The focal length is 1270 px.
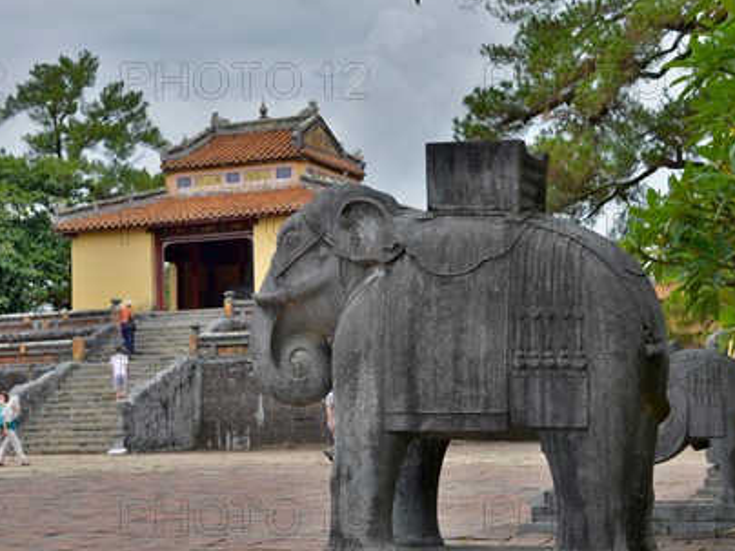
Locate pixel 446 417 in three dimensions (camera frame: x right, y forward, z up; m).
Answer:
(0.34, 5.52, -0.61)

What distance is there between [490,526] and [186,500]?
4.07m

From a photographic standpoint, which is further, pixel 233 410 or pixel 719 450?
pixel 233 410

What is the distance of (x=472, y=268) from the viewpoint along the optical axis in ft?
18.4

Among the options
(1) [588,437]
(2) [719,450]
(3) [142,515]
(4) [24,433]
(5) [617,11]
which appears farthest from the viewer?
(4) [24,433]

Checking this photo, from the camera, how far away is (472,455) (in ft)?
65.7

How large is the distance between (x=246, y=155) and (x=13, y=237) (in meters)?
7.35

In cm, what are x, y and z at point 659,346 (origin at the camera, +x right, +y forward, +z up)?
(128, 564, -31)

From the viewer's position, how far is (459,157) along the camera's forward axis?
588 centimetres

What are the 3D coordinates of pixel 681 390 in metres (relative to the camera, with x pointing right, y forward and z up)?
(2.18, 8.95, -0.80)

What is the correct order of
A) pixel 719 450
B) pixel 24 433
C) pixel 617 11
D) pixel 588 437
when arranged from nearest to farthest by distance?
pixel 588 437 < pixel 719 450 < pixel 617 11 < pixel 24 433

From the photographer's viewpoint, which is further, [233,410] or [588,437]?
[233,410]

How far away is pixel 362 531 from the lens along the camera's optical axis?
5.62 metres

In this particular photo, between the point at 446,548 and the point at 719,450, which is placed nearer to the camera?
the point at 446,548

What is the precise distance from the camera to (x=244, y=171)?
35.4 m

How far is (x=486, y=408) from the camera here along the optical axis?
547cm

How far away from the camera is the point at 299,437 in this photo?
82.1ft

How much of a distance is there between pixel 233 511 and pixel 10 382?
61.0 ft

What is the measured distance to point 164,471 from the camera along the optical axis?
56.6 ft

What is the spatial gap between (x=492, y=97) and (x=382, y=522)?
14651mm

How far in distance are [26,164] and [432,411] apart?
37.6 metres

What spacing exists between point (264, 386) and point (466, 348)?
1180mm

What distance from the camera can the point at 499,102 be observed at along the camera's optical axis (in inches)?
776
